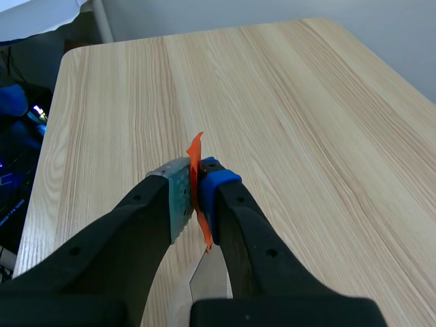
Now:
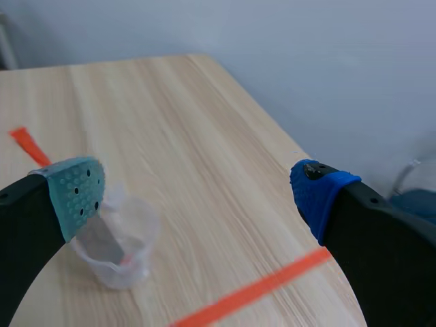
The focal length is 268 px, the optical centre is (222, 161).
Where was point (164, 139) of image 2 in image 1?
[281, 134]
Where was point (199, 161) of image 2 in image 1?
[334, 170]
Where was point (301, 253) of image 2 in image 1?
out of view
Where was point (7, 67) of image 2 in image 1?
[105, 43]
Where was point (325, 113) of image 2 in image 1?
out of view
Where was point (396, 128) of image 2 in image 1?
out of view
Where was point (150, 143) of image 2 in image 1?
[263, 138]
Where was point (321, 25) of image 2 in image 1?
out of view
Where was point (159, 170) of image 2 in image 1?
[277, 180]
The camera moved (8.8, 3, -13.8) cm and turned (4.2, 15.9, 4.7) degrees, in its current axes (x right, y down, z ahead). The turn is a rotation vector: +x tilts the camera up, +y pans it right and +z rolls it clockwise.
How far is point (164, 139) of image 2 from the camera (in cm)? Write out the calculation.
Match in image 1: (281, 134)
Lens distortion: small
Without the rotation = (281, 134) rotated by (-4.2, -15.9, -4.7) degrees = (204, 153)
Shift in x = 204 − 164 = 40 px
Pixels from centre = 204 − 222 = -18 px
Depth = (focal length × move right − pixels from centre × move ahead) ÷ shift = (268 × 8.8 − (-18) × (-13.8)) ÷ 40 = (2358.4 − 248.4) ÷ 40 = 2110 ÷ 40 = 52.8 cm
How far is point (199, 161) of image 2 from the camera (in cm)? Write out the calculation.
Match in image 1: (334, 170)
Lens distortion: small
Without the rotation = (334, 170) rotated by (-4.2, -15.9, -4.7) degrees = (255, 183)
Shift in x = 255 − 199 = 56 px
Pixels from centre = 255 − 222 = 33 px
Depth = (focal length × move right − pixels from centre × move ahead) ÷ shift = (268 × 8.8 − 33 × (-13.8)) ÷ 56 = (2358.4 − (-455.4)) ÷ 56 = 2813.8 ÷ 56 = 50.2 cm
